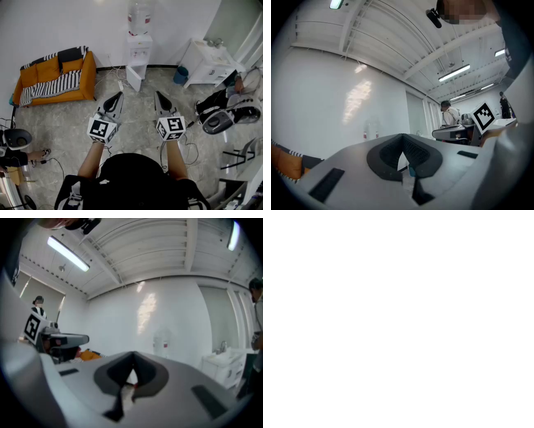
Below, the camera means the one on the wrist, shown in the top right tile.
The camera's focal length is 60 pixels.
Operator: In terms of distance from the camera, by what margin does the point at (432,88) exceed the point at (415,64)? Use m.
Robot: 1.38 m
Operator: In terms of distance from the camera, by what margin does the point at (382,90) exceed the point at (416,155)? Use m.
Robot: 1.48 m
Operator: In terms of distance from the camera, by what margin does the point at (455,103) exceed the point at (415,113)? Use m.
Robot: 1.33 m
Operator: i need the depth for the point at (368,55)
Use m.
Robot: 1.29 m
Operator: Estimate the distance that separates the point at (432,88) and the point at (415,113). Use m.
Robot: 1.70 m
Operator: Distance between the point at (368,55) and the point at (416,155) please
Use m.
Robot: 2.02 m
